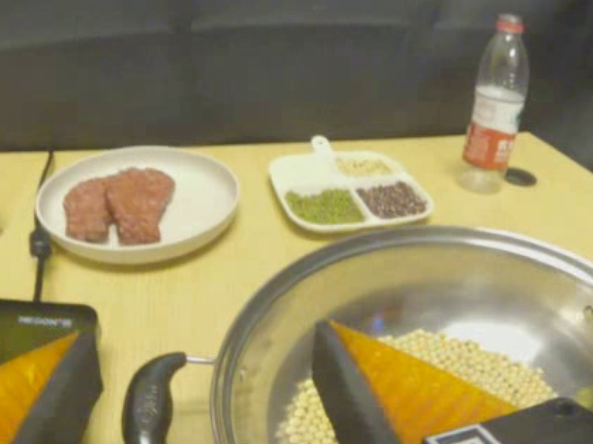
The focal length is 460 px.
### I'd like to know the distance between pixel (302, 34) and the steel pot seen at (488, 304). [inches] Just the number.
18.3

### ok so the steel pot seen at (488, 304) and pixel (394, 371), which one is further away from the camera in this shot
steel pot seen at (488, 304)

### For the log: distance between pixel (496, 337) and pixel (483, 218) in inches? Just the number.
9.0

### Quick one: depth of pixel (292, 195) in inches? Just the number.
19.5

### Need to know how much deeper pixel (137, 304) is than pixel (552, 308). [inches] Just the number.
2.4

